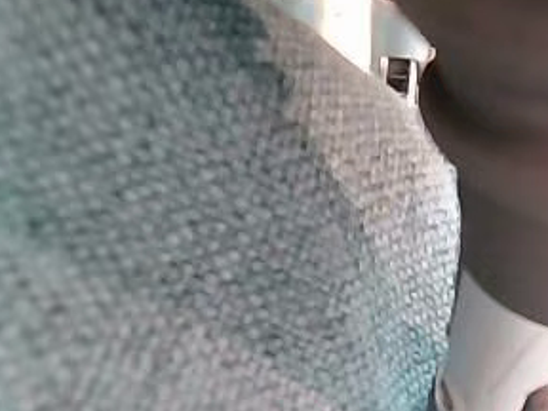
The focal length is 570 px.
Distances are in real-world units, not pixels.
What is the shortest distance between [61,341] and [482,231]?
64 mm

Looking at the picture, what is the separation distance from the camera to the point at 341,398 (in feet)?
0.347

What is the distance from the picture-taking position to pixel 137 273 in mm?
103

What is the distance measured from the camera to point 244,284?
0.357ft

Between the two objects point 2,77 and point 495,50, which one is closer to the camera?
point 495,50

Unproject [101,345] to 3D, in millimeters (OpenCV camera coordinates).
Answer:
(-26, 22, 95)

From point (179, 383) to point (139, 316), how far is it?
1.3 cm

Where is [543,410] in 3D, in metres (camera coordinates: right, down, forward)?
(0.042, 0.032, 0.081)

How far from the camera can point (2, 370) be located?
3.48 inches

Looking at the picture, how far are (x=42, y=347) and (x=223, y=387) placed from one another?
1.09 inches

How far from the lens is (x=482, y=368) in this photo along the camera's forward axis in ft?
0.270

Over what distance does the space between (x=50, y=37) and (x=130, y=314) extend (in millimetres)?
50

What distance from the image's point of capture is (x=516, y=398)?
0.082 m

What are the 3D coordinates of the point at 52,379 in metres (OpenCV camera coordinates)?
(-0.032, 0.026, 0.090)

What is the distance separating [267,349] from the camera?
10.5 centimetres

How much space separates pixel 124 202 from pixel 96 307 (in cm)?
2.0

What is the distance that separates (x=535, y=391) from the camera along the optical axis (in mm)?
79

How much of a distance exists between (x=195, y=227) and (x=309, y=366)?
33mm

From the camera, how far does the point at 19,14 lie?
0.367ft
